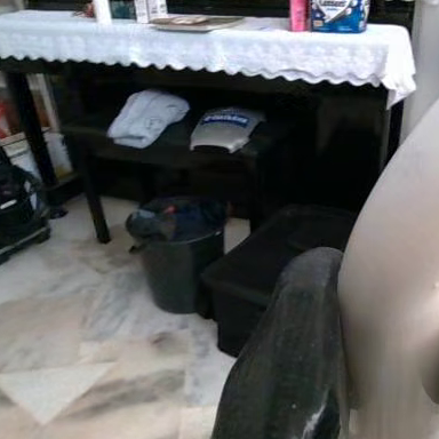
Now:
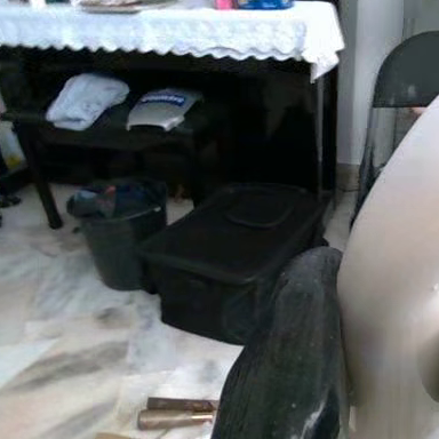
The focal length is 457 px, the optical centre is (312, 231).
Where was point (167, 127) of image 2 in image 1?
[232, 148]
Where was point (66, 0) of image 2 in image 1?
[133, 17]
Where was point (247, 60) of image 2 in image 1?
[321, 83]
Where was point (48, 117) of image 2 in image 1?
[110, 133]
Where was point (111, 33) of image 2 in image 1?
[180, 52]
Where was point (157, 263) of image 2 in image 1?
[221, 291]
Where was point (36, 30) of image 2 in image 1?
[103, 46]
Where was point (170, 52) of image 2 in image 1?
[240, 72]
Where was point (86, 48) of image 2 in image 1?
[153, 66]
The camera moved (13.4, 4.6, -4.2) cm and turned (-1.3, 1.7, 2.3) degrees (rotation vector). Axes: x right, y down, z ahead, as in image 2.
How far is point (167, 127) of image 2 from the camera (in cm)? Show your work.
Same point in image 1: (232, 148)
Lens distortion: small
Without the rotation = (232, 148) rotated by (1.3, -1.7, -2.3) degrees = (214, 140)
Shift in x = 214 − 167 = 47 px
Pixels from centre = 214 − 312 = -98 px
Depth = (focal length × move right − pixels from centre × move ahead) / shift = (457 × 13.4 − (-98) × (-4.2)) / 47 = (6123.8 − 411.6) / 47 = 5712.2 / 47 = 121.5 cm
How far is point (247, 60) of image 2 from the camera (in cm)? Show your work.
Same point in image 1: (321, 83)
Lens distortion: small
Without the rotation = (321, 83) rotated by (1.3, -1.7, -2.3) degrees = (301, 71)
Shift in x = 301 − 247 = 54 px
Pixels from centre = 301 − 312 = -11 px
Depth = (focal length × move right − pixels from centre × move ahead) / shift = (457 × 13.4 − (-11) × (-4.2)) / 54 = (6123.8 − 46.2) / 54 = 6077.6 / 54 = 112.5 cm
